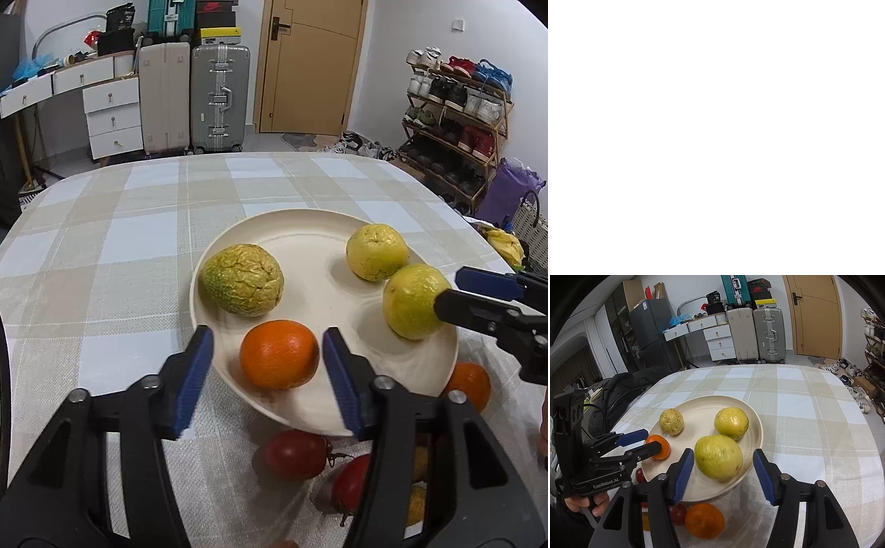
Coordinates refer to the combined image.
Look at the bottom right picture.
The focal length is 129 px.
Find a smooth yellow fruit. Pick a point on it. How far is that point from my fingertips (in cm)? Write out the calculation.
Where the fingertips would meet: pixel (724, 456), depth ≈ 12.9 cm
Smooth yellow fruit: pixel (731, 423), depth ≈ 15.5 cm
Ahead = object depth - fingertip depth = 15.5 - 12.9 = 2.6 cm
Right of the fingertips ≈ 0.9 cm
Down from the fingertips ≈ -3.3 cm
Straight-line distance = sqrt(ahead^2 + right^2 + down^2) = sqrt(2.6^2 + 0.9^2 + (-3.3)^2) = 4.3 cm
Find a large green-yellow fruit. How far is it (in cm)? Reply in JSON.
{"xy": [718, 460], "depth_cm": 11.3}
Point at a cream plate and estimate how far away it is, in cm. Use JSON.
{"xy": [704, 405], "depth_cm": 24.5}
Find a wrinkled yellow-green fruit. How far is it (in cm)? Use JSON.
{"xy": [671, 421], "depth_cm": 19.4}
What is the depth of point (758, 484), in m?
0.13
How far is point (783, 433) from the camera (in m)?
0.18
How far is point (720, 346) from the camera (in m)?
1.49
